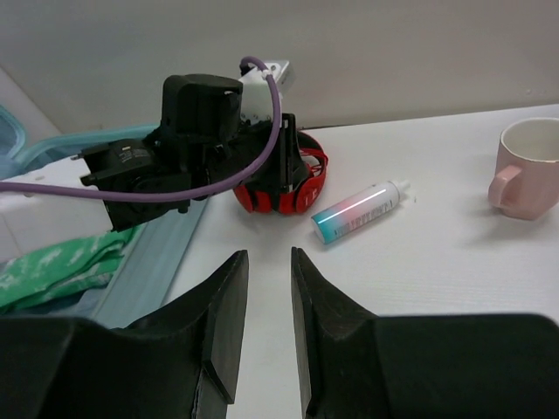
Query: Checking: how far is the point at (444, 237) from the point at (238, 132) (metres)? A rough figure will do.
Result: Approximately 0.31 metres
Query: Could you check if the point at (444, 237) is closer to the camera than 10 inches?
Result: No
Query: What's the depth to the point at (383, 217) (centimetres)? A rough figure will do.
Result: Approximately 51 centimetres
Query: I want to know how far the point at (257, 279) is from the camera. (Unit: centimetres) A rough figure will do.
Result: Approximately 50 centimetres
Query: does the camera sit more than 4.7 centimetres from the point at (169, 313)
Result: Yes
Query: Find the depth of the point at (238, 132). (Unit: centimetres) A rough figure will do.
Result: Approximately 34 centimetres
